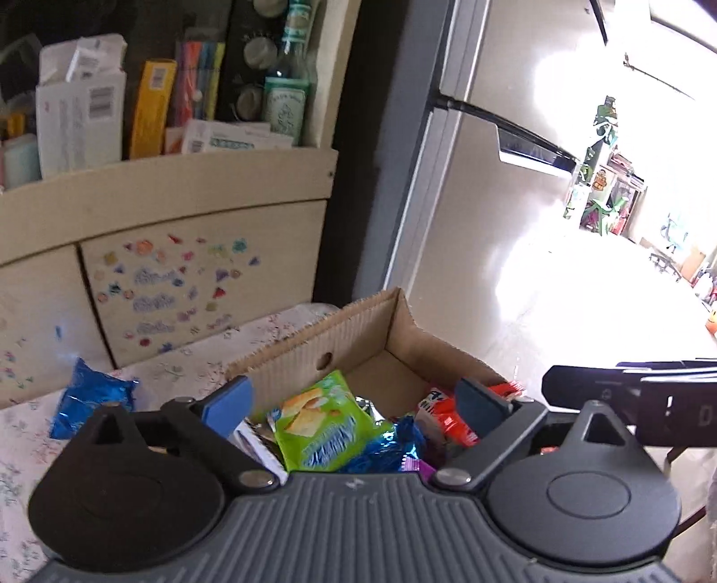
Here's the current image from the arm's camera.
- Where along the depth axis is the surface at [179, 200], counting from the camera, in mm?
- 255 mm
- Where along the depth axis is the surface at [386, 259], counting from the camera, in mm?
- 443 mm
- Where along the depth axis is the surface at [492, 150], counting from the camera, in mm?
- 337 mm
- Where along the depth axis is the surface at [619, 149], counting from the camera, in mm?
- 2968 mm
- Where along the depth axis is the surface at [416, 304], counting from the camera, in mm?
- 422 mm
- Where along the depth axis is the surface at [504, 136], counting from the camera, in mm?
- 340 mm
